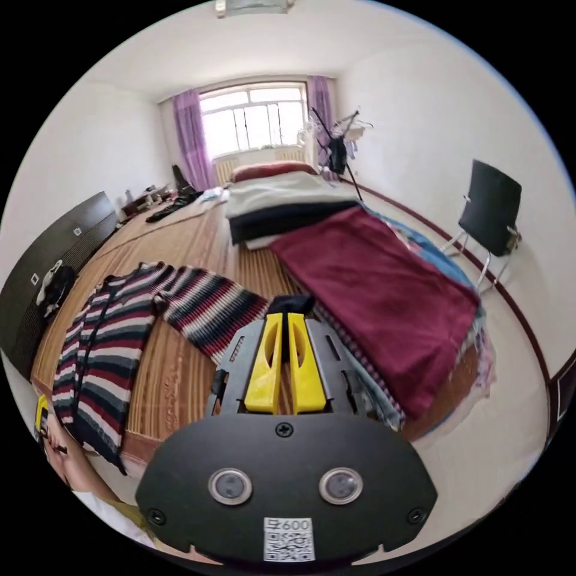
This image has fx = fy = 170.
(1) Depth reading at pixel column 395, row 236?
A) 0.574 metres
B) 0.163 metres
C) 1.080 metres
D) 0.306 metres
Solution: D)
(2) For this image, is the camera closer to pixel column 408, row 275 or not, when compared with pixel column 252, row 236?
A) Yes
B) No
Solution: A)
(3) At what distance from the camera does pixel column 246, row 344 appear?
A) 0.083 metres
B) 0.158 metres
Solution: A)
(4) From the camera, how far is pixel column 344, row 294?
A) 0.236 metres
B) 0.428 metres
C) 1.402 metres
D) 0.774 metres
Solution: A)
